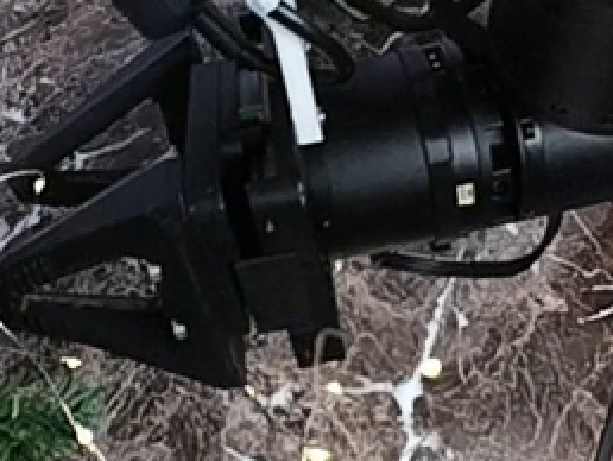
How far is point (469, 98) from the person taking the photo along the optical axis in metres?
0.214

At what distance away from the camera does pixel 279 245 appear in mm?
193

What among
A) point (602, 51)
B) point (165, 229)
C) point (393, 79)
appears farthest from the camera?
point (393, 79)

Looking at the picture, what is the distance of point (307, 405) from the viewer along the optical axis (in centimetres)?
40.0

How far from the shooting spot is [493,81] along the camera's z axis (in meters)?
0.210

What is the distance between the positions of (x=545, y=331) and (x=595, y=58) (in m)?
0.318

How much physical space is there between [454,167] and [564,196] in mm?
34

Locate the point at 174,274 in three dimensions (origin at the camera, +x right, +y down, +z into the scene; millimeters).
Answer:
(-32, 11, 199)

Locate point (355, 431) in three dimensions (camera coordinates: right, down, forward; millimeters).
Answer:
(24, 100, 398)

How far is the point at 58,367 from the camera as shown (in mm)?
378

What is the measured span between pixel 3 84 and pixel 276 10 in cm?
32.0

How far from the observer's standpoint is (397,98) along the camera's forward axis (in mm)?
215

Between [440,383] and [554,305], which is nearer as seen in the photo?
[440,383]

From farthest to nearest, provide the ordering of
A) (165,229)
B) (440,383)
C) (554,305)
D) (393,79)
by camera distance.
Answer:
1. (554,305)
2. (440,383)
3. (393,79)
4. (165,229)

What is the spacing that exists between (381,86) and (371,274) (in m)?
0.240

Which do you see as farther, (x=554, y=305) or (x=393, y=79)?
(x=554, y=305)

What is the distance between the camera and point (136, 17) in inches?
7.21

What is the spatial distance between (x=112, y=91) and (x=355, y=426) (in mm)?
221

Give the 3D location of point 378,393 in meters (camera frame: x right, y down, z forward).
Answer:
(0.037, 0.083, 0.411)

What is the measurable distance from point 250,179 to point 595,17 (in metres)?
0.086

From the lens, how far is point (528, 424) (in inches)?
16.59

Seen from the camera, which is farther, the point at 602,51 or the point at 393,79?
the point at 393,79

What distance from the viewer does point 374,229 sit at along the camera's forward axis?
220 mm
